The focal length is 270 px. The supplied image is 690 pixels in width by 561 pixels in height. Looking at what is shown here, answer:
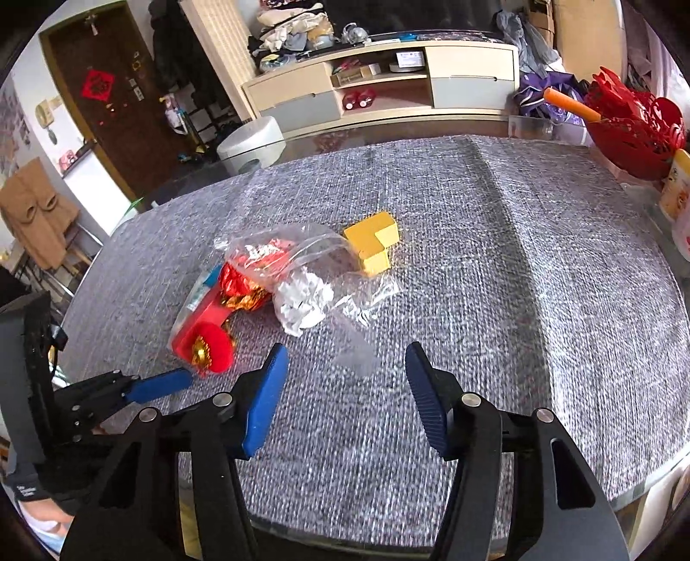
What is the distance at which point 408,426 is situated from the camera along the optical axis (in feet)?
0.427

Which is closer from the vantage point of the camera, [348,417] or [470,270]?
[348,417]

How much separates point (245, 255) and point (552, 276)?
0.724ft

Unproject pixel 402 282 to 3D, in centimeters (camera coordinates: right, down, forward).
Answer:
(4.1, -0.1, 18.7)

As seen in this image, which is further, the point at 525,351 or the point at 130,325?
the point at 130,325

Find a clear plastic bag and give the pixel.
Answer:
[311,268]

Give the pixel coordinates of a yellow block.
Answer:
[375,244]

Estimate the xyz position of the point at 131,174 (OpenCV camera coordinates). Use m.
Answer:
(-1.604, -0.825, 1.385)

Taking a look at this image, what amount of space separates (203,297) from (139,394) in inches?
3.91

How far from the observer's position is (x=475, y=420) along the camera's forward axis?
6.4 cm

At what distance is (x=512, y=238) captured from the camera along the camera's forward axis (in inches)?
6.97

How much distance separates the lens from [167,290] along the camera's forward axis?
0.262 metres

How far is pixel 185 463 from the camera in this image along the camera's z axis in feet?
0.456

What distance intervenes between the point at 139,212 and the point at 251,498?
675 mm

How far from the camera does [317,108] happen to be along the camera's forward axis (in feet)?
3.984

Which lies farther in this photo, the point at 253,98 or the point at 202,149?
the point at 202,149

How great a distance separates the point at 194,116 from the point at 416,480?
2.385 m

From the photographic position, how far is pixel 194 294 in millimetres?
219

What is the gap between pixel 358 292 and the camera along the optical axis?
7.52 inches
